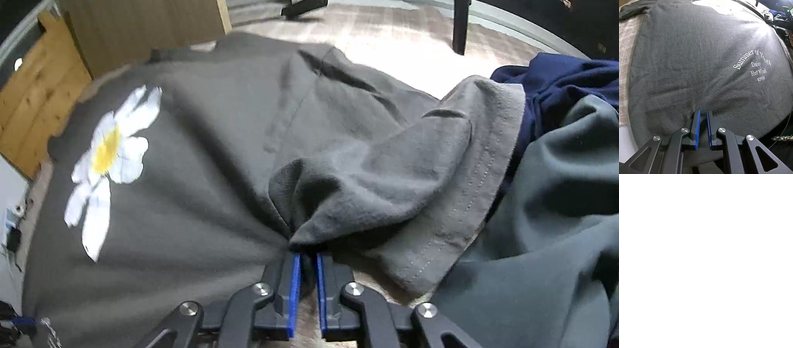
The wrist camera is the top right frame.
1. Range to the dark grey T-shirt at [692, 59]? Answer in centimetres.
That's 15.5 centimetres.
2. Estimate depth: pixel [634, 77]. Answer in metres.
It's 0.116 metres away.
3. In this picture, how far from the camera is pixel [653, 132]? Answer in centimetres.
About 10.3 centimetres from the camera.
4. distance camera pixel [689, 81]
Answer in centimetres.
Roughly 14.3 centimetres.
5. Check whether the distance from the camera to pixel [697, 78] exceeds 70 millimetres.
Yes.
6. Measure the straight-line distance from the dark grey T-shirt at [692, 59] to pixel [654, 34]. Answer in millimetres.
Close to 107 millimetres.
